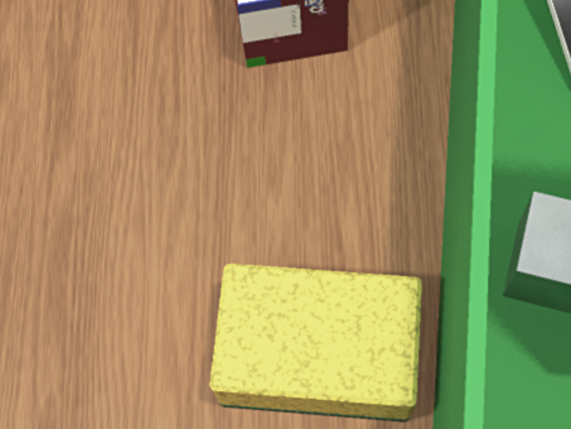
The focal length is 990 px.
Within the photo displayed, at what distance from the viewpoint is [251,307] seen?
421 mm

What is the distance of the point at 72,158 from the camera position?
496 millimetres

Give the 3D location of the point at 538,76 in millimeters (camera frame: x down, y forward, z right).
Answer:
(-70, 498, 128)

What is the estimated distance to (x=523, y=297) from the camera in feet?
1.476

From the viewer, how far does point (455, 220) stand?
1.349 ft

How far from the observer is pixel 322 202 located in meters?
0.481

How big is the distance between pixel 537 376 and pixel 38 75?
11.45 inches

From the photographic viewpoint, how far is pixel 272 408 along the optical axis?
437 millimetres

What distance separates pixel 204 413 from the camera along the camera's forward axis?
44.6 cm

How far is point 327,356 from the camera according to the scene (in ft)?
1.351

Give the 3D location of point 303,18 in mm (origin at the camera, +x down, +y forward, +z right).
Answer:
(-94, 475, 9)

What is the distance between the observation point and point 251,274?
0.426m

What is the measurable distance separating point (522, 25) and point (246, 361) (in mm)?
232

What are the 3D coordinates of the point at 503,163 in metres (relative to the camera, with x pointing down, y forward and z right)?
(-0.025, 0.481, 0.107)
